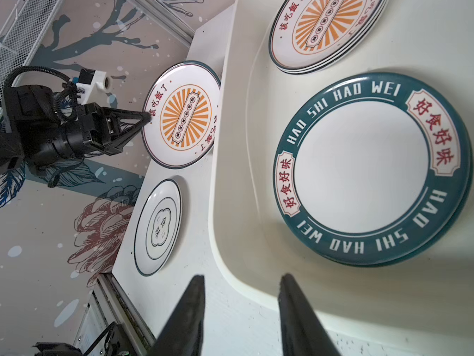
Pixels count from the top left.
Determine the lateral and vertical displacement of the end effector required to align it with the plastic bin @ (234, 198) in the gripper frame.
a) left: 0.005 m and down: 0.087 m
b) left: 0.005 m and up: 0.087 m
a
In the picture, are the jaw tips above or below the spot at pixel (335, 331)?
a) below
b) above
b
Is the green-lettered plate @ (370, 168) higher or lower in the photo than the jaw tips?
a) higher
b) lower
a
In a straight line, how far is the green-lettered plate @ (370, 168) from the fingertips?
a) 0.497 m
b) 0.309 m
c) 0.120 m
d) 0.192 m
d
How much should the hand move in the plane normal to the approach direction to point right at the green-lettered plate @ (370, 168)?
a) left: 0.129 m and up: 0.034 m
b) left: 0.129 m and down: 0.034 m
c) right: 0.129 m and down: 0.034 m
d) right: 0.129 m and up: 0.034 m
c
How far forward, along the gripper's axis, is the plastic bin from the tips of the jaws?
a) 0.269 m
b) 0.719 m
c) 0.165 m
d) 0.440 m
c
